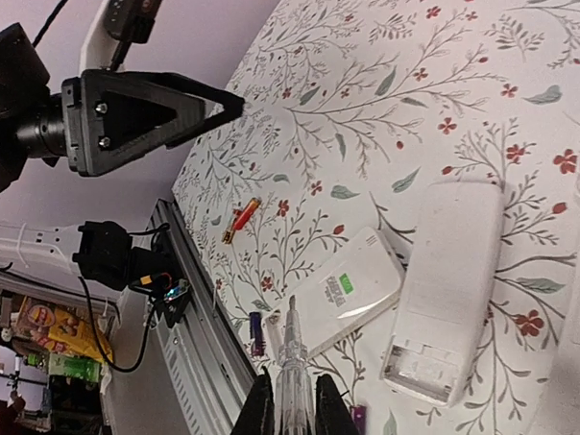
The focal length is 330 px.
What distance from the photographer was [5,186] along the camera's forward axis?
0.761 ft

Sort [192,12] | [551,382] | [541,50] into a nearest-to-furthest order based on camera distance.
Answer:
[551,382], [541,50], [192,12]

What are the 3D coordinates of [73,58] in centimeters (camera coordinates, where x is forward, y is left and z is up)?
(45.5, 39.2, 28.9)

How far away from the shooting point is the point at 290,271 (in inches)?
11.60

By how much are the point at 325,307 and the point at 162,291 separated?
0.32m

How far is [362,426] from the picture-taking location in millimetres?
191

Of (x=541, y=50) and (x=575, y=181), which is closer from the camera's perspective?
(x=575, y=181)

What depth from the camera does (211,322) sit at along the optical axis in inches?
14.58

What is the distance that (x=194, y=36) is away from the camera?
21.64 inches

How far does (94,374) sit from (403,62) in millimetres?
959

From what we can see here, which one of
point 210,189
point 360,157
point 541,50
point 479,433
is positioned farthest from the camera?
point 210,189

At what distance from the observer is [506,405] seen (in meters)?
0.13

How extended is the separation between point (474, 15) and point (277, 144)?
9.96 inches

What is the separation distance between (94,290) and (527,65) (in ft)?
2.81

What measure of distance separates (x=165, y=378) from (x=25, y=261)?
27.1cm

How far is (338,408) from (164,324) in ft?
1.52

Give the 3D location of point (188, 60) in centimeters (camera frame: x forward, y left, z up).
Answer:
(56.5, 19.6, 30.5)

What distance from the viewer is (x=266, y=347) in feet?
0.95

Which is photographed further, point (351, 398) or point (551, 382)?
point (351, 398)

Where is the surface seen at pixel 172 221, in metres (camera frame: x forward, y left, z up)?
(0.567, 0.212, -0.007)

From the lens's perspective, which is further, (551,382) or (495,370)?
(495,370)

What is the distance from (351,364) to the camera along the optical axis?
0.22 metres

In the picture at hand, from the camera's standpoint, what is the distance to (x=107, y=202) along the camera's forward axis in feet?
2.02
